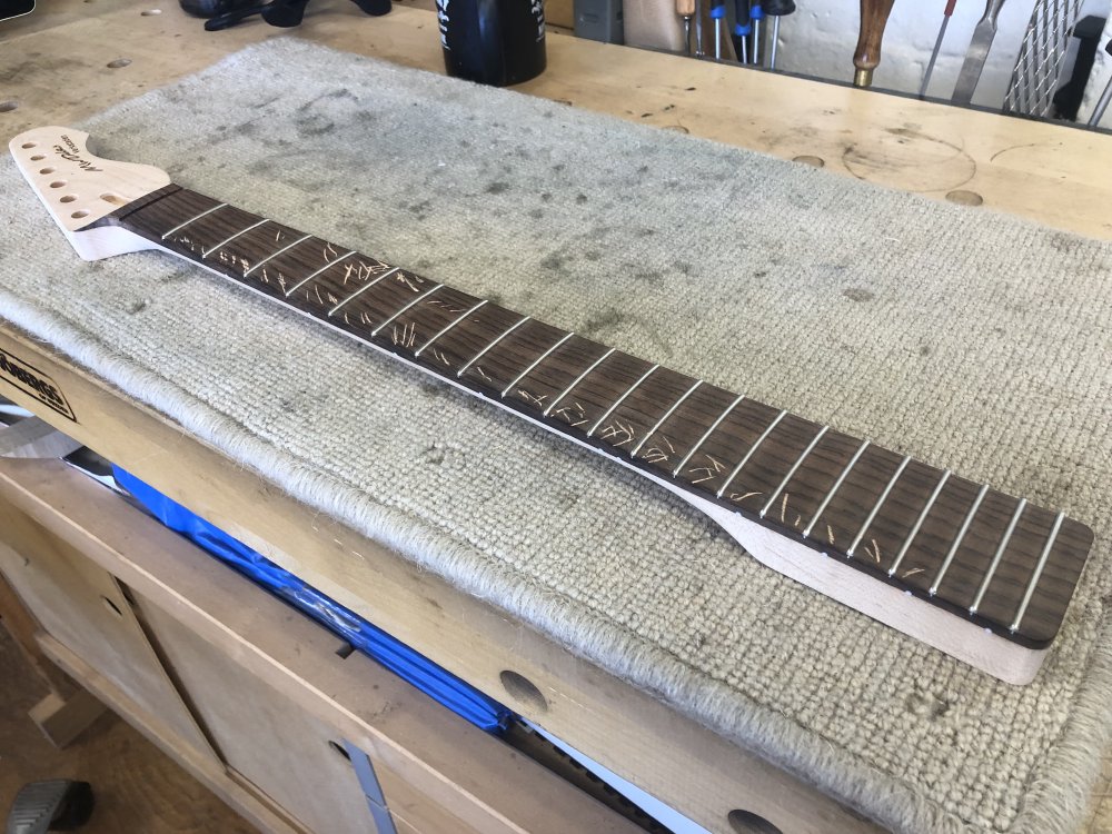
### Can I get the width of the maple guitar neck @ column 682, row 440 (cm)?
About 4.6 cm

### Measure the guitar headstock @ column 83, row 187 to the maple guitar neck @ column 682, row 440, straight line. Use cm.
About 42.1 cm

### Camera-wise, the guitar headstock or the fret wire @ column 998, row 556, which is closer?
The fret wire

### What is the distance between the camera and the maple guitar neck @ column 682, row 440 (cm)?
About 54.6 cm

